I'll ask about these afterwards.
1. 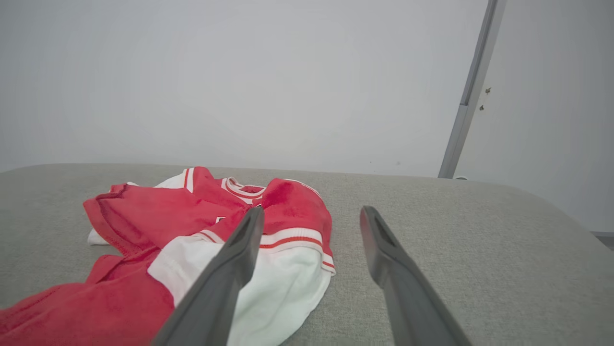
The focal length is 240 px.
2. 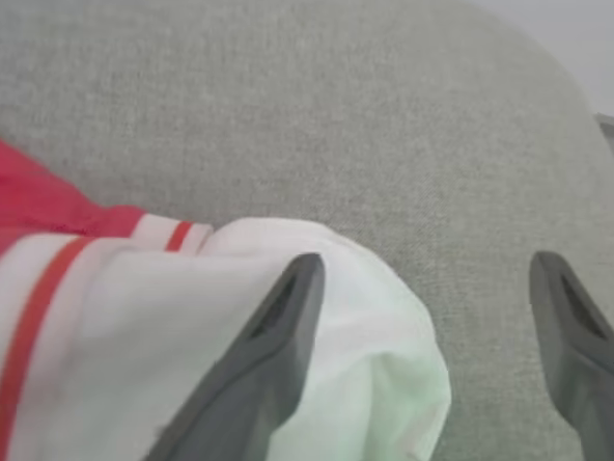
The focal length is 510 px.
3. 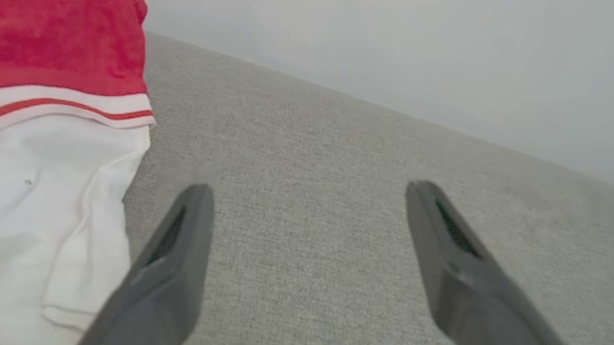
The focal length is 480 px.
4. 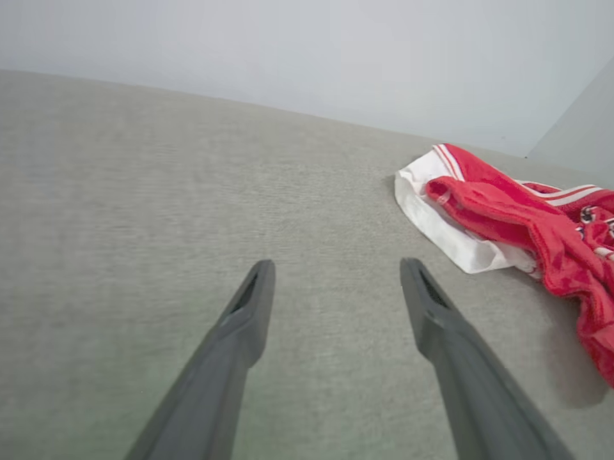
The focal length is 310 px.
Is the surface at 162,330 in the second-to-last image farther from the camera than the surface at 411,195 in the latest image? no
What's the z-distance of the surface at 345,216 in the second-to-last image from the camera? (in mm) 312 millimeters
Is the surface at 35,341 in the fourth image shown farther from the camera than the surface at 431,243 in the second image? no
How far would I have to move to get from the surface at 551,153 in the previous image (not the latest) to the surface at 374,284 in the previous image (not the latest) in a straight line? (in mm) 512 millimeters
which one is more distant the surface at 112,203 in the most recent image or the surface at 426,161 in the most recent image the surface at 426,161 in the most recent image
